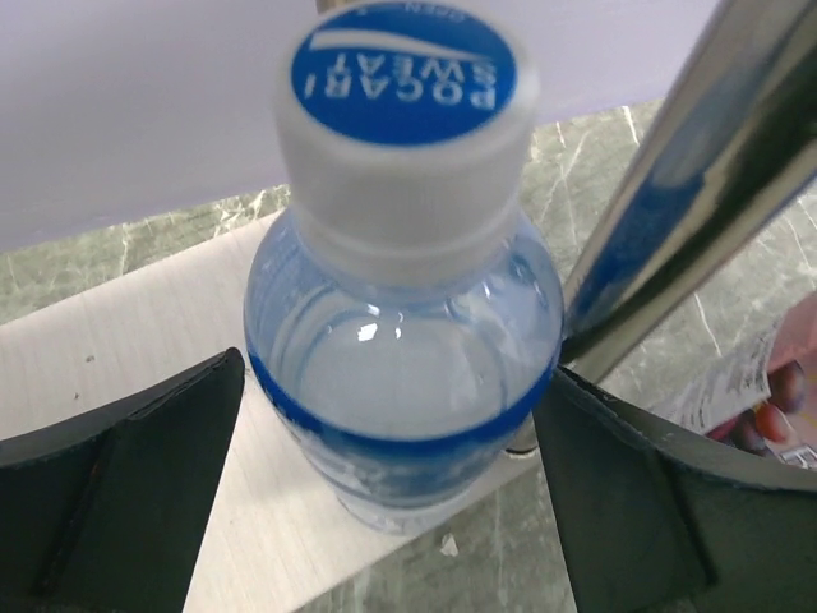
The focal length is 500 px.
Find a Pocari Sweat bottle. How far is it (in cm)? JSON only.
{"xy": [404, 300], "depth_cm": 7.1}
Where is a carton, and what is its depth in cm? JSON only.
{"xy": [753, 402], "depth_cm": 17.0}
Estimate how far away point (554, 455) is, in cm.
12.6
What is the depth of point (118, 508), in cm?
8.7
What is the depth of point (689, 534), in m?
0.066
